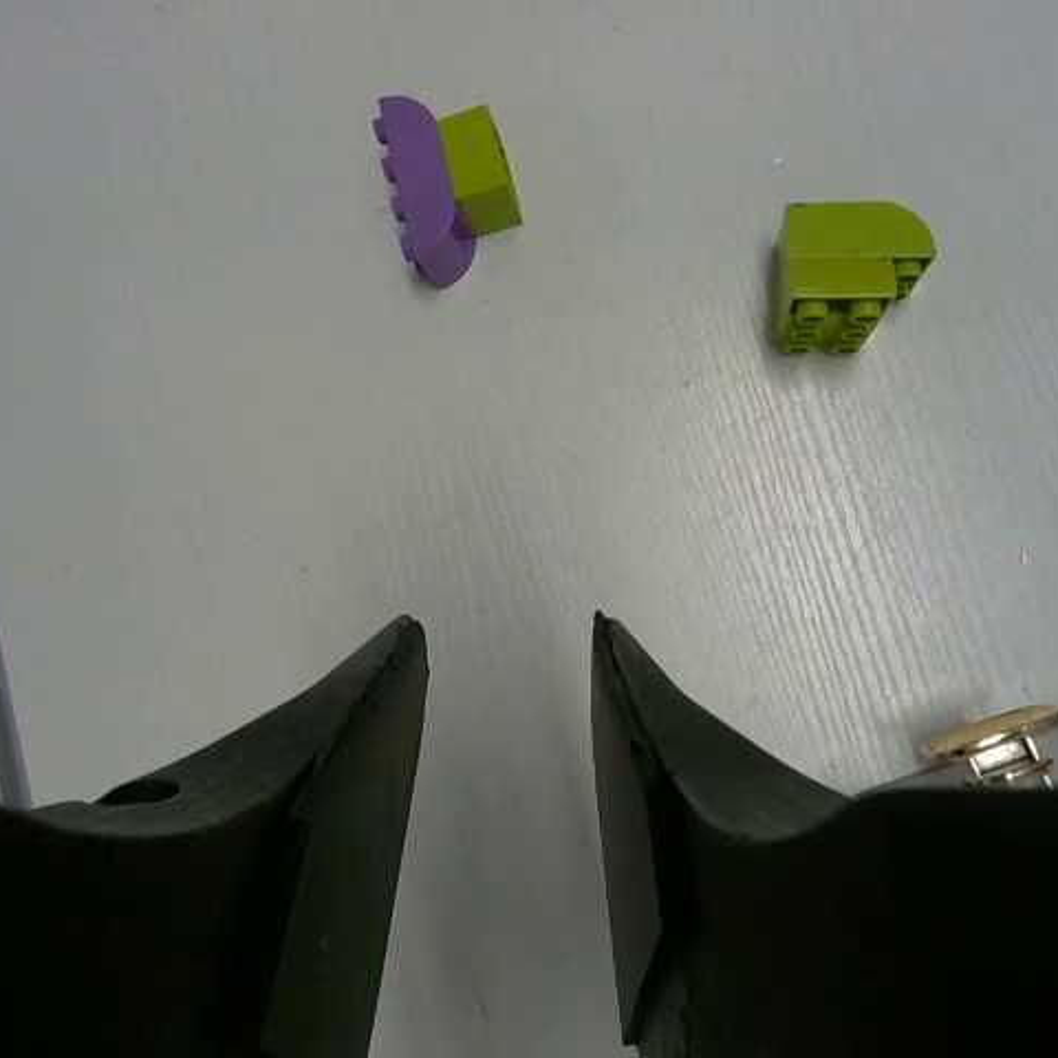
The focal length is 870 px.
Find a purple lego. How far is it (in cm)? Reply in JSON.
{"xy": [437, 243], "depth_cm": 30.5}
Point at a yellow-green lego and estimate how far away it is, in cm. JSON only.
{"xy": [854, 258], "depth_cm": 27.0}
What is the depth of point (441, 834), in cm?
31.3
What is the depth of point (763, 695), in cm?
29.9
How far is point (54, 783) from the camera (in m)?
0.340
